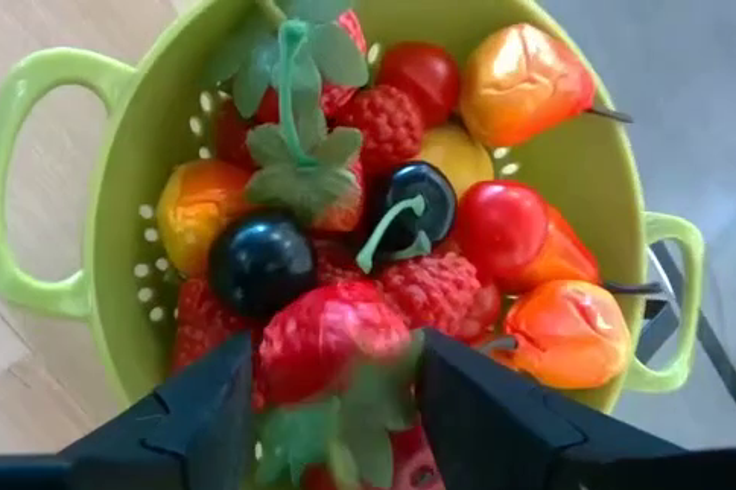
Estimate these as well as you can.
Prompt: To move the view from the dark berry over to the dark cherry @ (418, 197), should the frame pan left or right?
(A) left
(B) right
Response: B

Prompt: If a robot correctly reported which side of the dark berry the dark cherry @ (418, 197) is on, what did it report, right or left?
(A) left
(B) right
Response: B

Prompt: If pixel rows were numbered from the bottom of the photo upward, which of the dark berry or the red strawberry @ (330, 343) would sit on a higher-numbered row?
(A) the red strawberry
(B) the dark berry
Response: B

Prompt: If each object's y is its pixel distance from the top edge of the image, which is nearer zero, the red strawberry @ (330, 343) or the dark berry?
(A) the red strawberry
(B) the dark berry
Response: B

